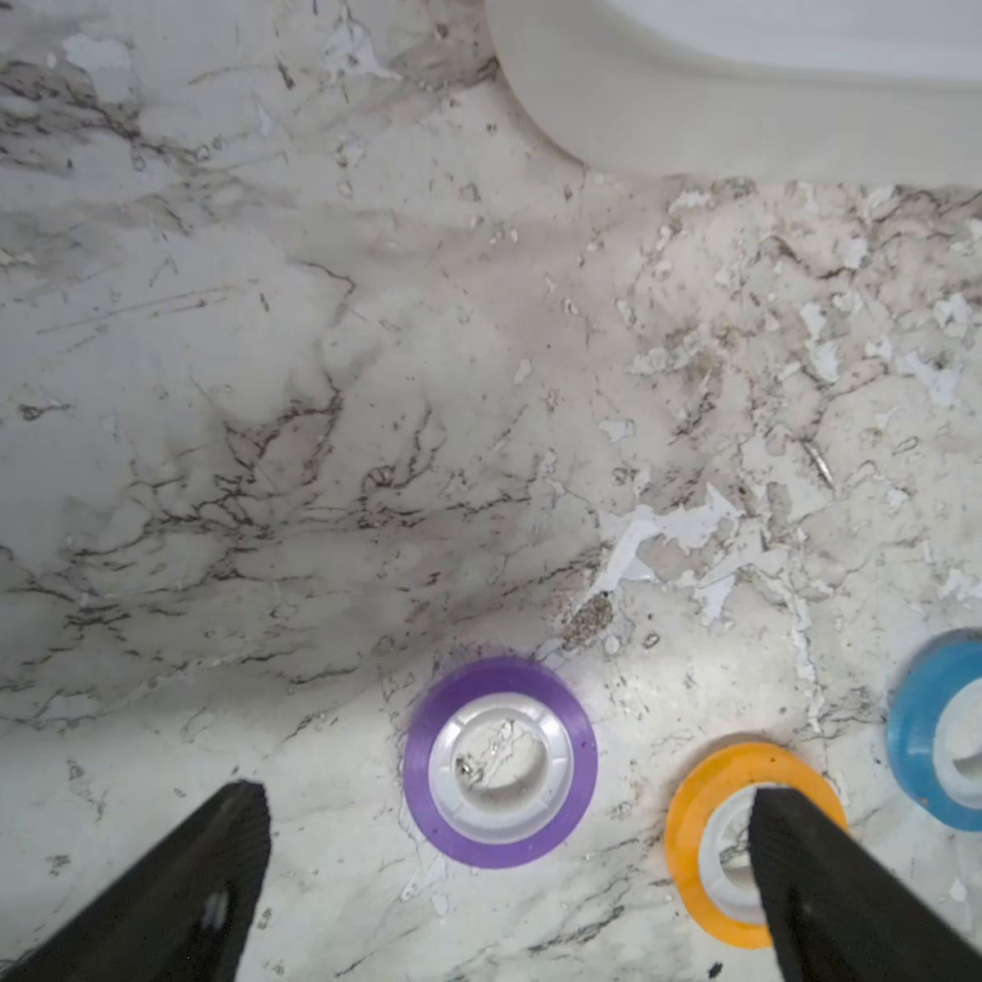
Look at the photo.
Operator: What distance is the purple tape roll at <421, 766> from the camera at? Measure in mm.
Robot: It's roughly 149 mm from the lens.
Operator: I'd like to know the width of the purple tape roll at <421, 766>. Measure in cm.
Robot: About 5.3 cm across.
